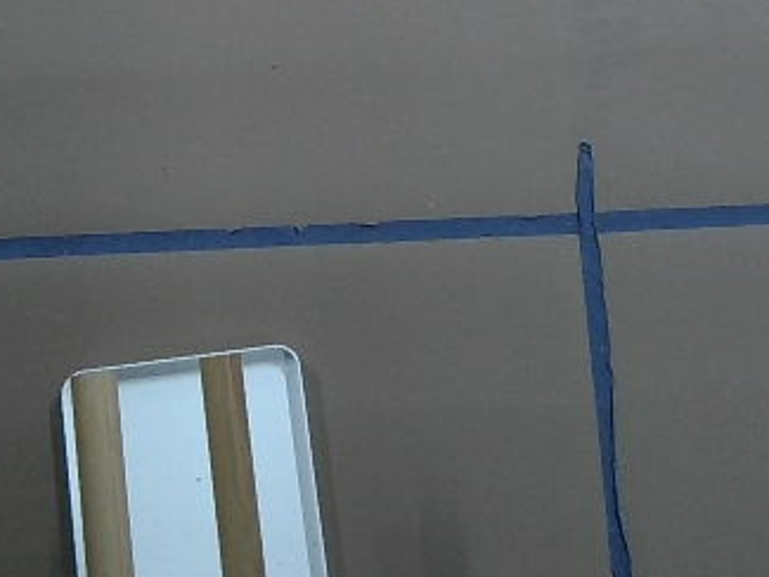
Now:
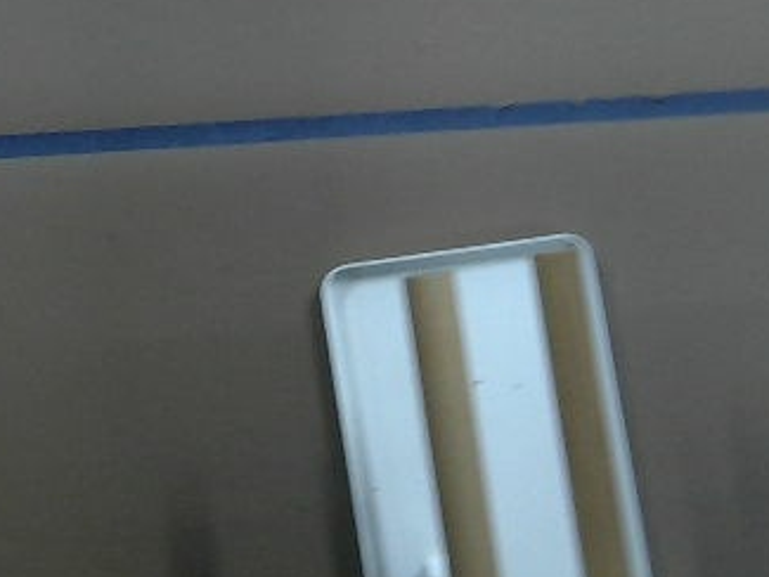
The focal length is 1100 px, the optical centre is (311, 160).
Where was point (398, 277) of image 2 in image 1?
[132, 381]
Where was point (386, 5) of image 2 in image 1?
[134, 139]
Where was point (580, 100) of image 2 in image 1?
[300, 226]
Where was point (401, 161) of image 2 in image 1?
[140, 277]
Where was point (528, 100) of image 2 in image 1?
[255, 225]
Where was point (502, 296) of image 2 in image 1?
hidden
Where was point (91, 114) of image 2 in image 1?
out of view
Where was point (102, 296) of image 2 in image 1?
out of view
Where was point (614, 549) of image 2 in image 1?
out of view
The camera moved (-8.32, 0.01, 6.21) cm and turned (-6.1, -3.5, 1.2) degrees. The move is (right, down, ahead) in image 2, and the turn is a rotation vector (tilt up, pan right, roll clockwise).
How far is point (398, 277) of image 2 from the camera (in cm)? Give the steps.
Same point in image 1: (132, 381)
Lens distortion: small
With the camera's turn undone = (132, 381) rotated by (6.1, 3.5, -1.2) degrees = (206, 263)
Parallax in x = 206 − 398 = -192 px
Pixels from centre = 206 − 311 = -105 px
Depth = (focal length × move right − pixels from centre × move ahead) / parallax = (1100 × (-8.32) − (-105) × 6.21) / (-192) = (-9152 − (-652.05)) / (-192) = -8499.95 / (-192) = 44.3 cm
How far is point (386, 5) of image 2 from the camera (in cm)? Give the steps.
Same point in image 1: (134, 139)
Lens distortion: small
With the camera's turn undone = (134, 139) rotated by (6.1, 3.5, -1.2) degrees = (200, 25)
Parallax in x = 200 − 386 = -186 px
Pixels from centre = 200 − 311 = -111 px
Depth = (focal length × move right − pixels from centre × move ahead) / parallax = (1100 × (-8.32) − (-111) × 6.21) / (-186) = (-9152 − (-689.31)) / (-186) = -8462.69 / (-186) = 45.5 cm
